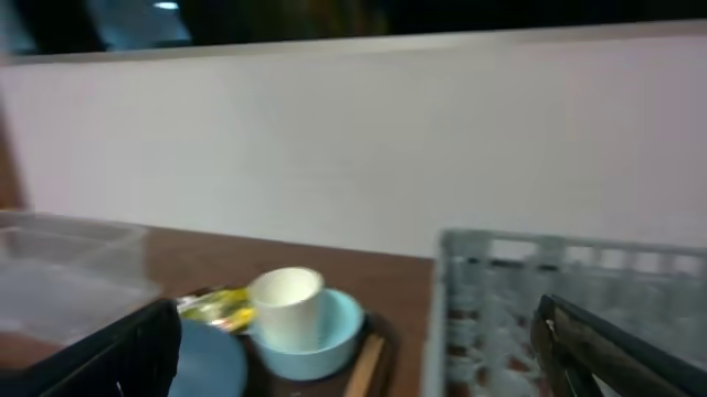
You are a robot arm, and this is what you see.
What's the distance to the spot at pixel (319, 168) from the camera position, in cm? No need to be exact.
65
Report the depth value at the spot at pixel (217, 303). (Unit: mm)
427
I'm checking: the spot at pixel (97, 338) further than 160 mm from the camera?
Nope
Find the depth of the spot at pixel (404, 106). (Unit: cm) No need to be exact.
58
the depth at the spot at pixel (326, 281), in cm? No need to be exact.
56
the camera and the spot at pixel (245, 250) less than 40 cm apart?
Nope
